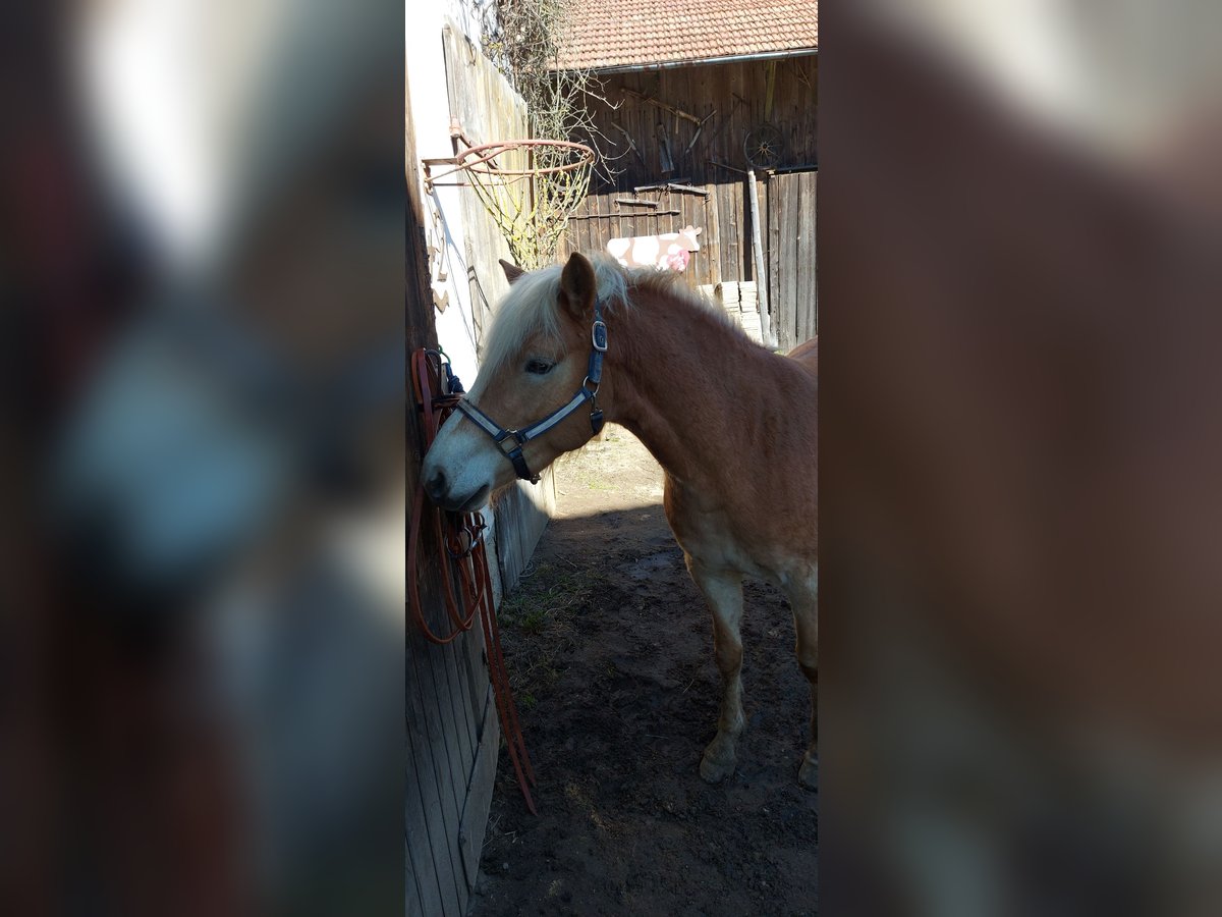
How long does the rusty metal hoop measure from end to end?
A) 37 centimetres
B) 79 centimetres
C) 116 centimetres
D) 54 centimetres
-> D)
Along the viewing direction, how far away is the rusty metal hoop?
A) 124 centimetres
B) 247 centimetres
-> B)
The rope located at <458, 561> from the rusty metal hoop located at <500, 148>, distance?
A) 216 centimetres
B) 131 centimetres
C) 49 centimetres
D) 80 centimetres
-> B)
